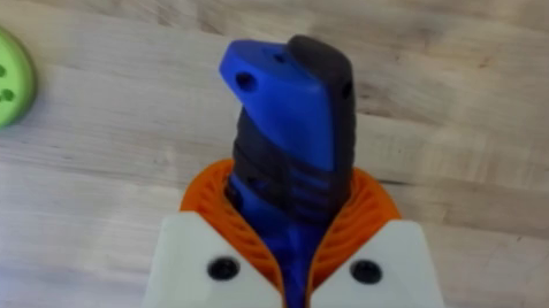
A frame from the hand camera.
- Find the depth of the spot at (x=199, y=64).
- 37.7 cm
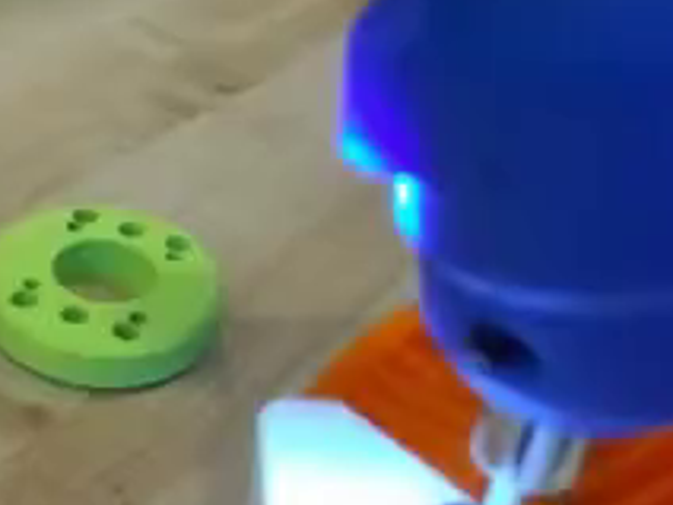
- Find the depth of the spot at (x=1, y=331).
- 39.9 cm
